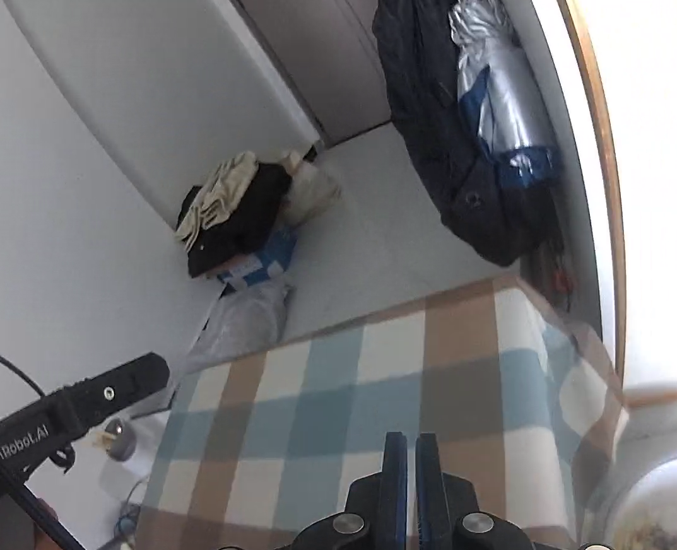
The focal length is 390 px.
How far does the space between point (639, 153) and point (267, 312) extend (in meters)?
1.138

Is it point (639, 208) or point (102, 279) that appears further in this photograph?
point (102, 279)

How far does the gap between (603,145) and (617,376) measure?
0.986ft

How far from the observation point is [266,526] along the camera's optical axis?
0.269 metres

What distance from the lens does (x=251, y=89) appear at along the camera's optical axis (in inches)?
86.49

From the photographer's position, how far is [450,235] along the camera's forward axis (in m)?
1.165

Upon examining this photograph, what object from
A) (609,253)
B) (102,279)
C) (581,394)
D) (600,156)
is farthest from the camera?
(102,279)

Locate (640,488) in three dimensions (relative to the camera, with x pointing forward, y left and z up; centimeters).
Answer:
(26.9, -31.3, -21.5)

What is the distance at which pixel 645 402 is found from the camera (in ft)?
1.287

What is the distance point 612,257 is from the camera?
0.268m

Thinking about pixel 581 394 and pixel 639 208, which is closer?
pixel 639 208

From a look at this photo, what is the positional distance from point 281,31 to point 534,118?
242.7 cm

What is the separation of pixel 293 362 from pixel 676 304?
0.402 metres

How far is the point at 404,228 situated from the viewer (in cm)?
133.1

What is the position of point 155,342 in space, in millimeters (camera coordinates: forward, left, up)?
(1271, 663, -211)

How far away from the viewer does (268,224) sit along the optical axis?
1379mm

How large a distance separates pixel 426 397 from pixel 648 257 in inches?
9.00

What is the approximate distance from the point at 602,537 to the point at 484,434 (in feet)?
0.745

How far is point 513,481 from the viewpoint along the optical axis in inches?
7.54

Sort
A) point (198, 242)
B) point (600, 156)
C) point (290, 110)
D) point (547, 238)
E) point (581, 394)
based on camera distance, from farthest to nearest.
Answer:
point (290, 110) → point (198, 242) → point (547, 238) → point (581, 394) → point (600, 156)

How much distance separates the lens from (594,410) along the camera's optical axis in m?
0.299

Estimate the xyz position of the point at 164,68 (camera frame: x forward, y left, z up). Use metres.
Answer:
(1.589, 0.888, 1.038)

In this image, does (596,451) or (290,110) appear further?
(290,110)
